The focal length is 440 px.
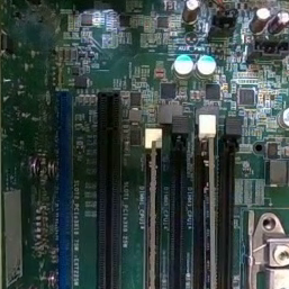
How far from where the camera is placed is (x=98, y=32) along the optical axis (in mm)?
193

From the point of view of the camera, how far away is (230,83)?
0.190 meters

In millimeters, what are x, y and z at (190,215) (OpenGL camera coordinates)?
(19, -30, -183)

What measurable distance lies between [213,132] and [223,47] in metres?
0.044

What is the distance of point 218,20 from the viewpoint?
6.87 inches

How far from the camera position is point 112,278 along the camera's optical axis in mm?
181

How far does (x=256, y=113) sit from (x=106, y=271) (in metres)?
0.092

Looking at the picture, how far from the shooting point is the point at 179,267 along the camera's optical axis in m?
0.181

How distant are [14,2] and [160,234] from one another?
0.334 feet

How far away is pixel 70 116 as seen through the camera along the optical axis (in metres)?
0.190

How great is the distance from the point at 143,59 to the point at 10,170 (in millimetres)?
87

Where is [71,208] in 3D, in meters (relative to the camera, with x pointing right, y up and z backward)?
(-0.030, -0.027, -0.186)

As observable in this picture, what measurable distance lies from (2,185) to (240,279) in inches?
4.33

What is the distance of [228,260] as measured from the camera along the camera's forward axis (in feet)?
0.592

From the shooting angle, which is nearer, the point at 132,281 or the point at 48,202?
the point at 48,202

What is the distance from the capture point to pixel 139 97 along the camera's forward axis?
190mm

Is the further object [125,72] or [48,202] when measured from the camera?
[125,72]

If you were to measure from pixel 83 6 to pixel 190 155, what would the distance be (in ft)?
0.252

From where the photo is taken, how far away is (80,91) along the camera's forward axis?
0.191 metres

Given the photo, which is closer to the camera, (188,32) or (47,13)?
(47,13)

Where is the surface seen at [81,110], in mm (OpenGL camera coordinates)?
(-26, 14, -190)
